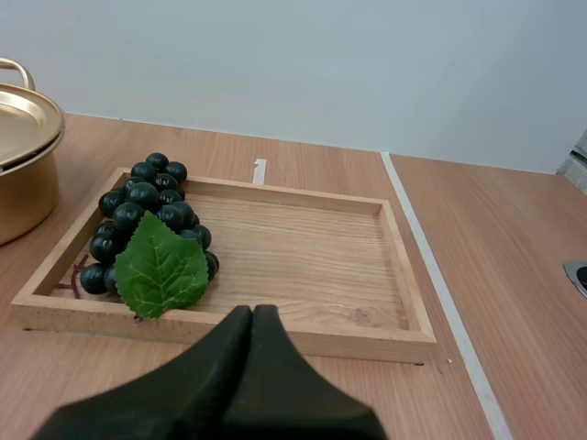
true distance point [386, 295] to the green leaf at [161, 267]	0.16 m
depth at the green leaf at [161, 267]	0.21 m
foreground pick, point [561, 164] vs point [386, 295]	point [386, 295]
lens-to-point [63, 323] distance	0.22 m
